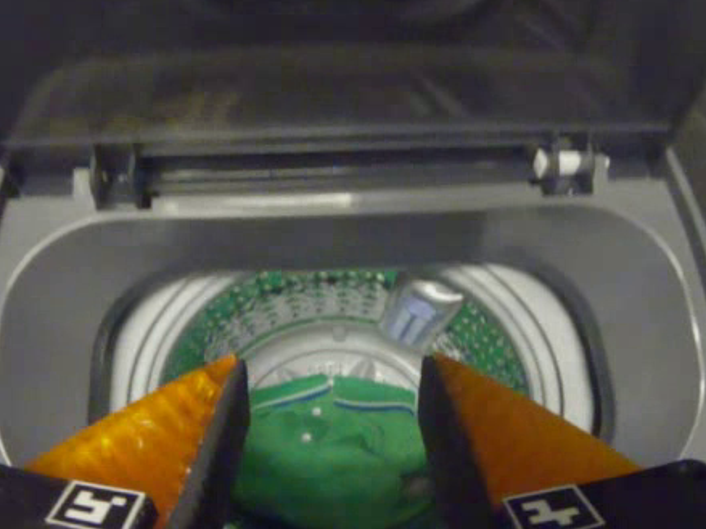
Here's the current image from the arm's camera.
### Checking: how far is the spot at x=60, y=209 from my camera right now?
21.2 centimetres

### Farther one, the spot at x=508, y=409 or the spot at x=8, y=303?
the spot at x=8, y=303

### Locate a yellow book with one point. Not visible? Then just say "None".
None

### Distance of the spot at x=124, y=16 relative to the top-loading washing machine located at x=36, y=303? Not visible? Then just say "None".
14.6 centimetres

